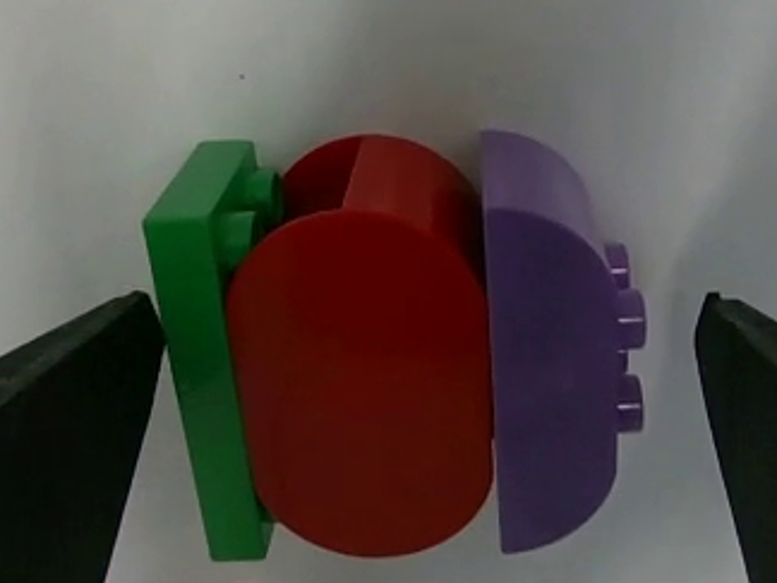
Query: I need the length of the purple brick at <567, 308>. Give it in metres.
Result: 0.060
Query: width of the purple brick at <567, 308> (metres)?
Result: 0.023
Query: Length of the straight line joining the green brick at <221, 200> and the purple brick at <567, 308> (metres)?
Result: 0.053
